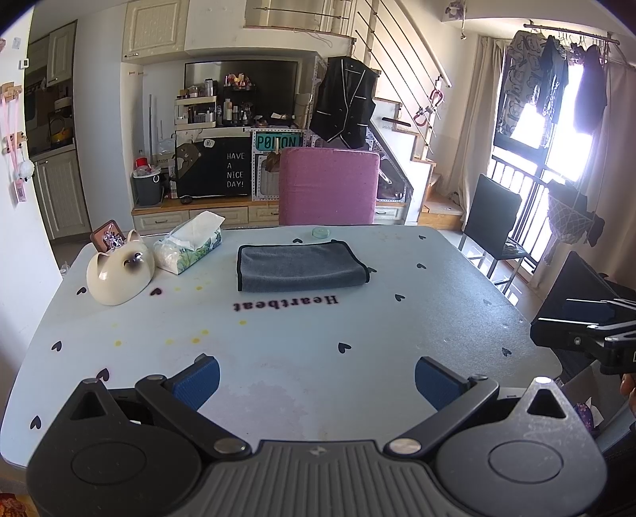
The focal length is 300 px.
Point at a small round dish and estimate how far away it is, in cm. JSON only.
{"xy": [321, 232], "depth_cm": 86.0}
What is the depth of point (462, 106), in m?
2.438
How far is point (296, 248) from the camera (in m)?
0.774
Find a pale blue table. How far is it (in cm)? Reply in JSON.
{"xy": [278, 342], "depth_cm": 52.6}
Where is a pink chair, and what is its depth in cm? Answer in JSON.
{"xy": [327, 184], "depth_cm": 206.2}
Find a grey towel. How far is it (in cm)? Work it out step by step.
Location: (299, 267)
Edge pixels: (236, 270), (362, 262)
Span in pixels = √((362 - 236)² + (270 - 262)²) = 126 px
Real span ≈ 29.9 cm
Depth = focal length × real span / span in pixels = 300 × 29.9 / 126 = 71.2 cm
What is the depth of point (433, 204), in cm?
282.2
